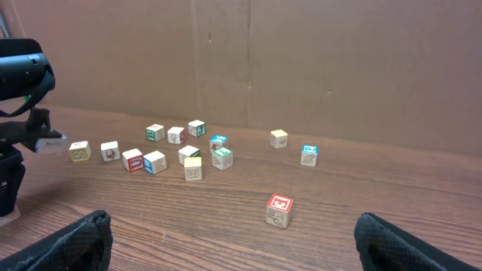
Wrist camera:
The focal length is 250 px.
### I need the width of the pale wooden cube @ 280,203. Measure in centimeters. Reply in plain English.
The pale wooden cube @ 280,203 has a width of 3.2 cm.

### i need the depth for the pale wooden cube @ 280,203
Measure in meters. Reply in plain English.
From the lens, the pale wooden cube @ 280,203 is about 0.335 m away.

